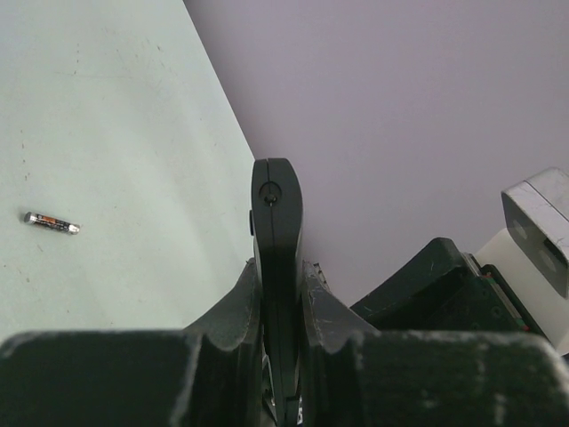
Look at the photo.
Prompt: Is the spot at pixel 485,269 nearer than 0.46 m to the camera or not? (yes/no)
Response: yes

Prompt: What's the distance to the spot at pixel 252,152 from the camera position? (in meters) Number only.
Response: 0.810

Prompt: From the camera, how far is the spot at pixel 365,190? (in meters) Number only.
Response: 0.759

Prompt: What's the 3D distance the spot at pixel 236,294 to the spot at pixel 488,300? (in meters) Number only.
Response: 0.134

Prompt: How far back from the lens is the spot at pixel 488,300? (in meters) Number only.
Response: 0.171

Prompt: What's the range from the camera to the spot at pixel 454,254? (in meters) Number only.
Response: 0.185

